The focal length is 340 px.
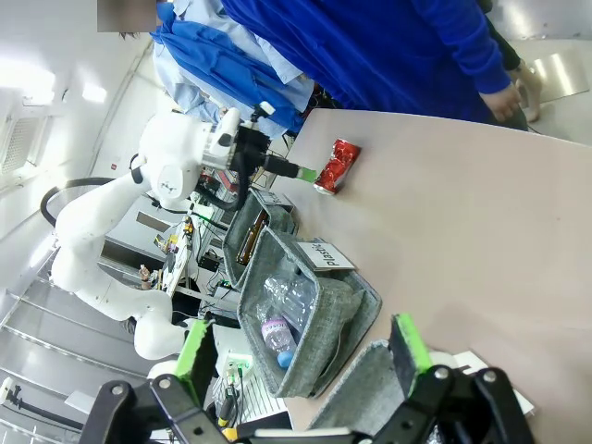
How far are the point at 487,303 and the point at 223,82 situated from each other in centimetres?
102.1

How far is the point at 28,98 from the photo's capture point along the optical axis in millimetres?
1928

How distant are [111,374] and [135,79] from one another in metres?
4.555

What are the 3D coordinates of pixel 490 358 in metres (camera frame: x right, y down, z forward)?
(0.210, 0.141, 0.302)

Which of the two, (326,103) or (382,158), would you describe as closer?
(382,158)

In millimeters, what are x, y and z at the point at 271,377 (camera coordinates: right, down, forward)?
(-43, 260, 543)

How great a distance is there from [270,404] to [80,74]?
11.759ft

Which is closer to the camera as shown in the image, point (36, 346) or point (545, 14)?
point (545, 14)

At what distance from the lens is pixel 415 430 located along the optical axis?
7.3 cm

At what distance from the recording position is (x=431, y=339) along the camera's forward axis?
0.382 m

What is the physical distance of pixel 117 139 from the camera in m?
4.766

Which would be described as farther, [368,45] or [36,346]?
[36,346]

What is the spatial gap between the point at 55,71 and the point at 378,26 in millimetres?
3009

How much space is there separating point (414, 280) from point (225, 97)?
0.949 metres

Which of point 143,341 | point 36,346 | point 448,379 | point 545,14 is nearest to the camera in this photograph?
point 448,379

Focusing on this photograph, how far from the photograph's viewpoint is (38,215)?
122.33 inches

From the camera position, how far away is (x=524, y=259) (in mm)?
309

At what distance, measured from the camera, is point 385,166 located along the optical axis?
598 millimetres

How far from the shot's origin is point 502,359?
289 millimetres

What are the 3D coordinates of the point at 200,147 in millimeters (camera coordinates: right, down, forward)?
(-177, -149, 589)

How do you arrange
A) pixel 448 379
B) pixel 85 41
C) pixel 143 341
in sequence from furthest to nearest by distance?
pixel 85 41, pixel 143 341, pixel 448 379

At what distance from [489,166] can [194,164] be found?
50.1cm

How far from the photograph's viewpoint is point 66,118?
2889 mm
